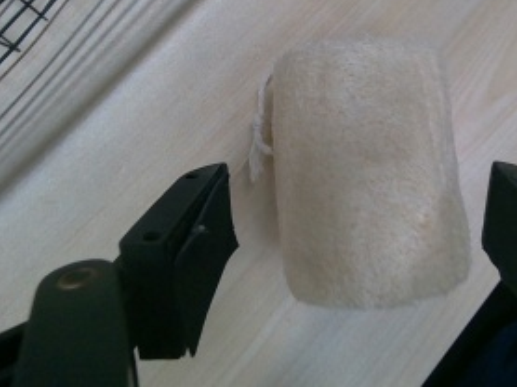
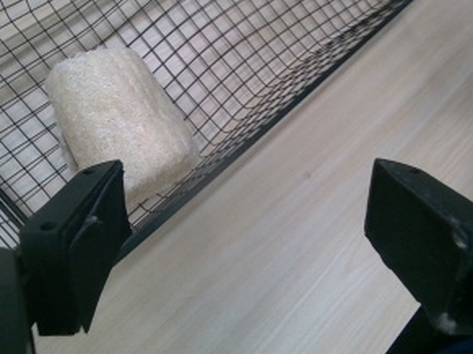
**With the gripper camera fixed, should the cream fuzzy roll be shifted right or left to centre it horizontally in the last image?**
Right.

